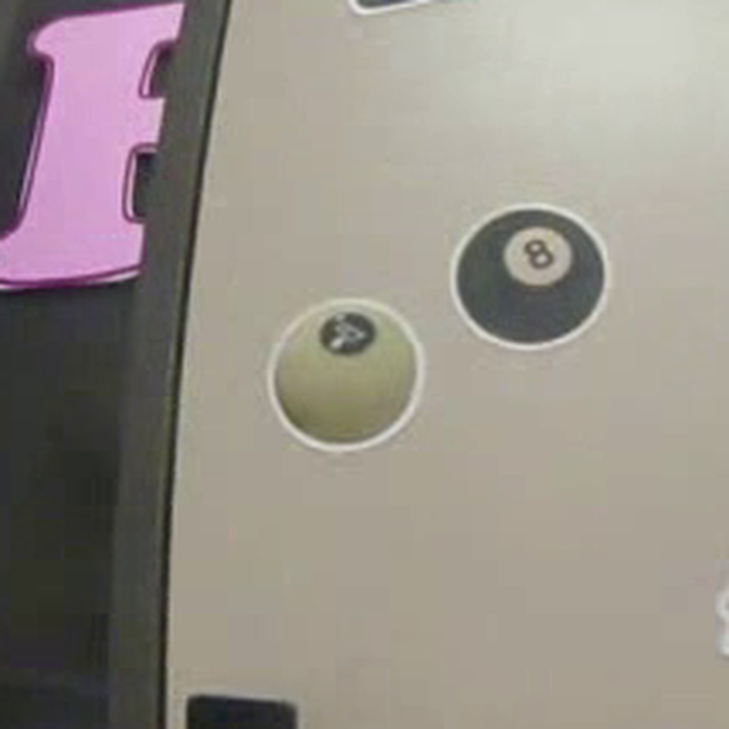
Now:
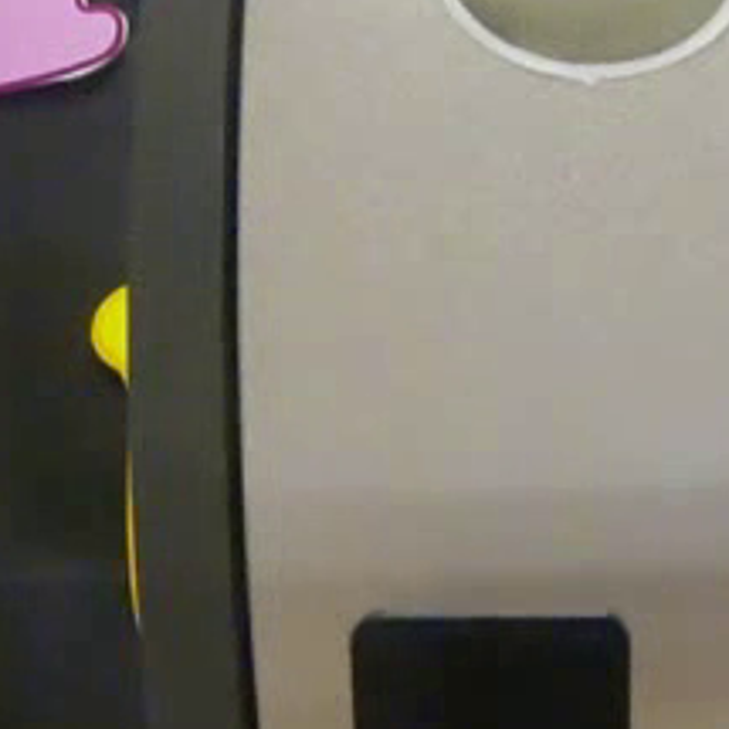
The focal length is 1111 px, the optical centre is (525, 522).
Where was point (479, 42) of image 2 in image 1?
[284, 427]
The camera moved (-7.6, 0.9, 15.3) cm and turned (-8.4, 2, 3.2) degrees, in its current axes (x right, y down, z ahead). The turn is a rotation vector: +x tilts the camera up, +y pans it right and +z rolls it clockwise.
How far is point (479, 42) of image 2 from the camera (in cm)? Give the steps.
Match in image 1: (284, 427)
Lens distortion: too large to triangulate
Depth: about 14.1 cm
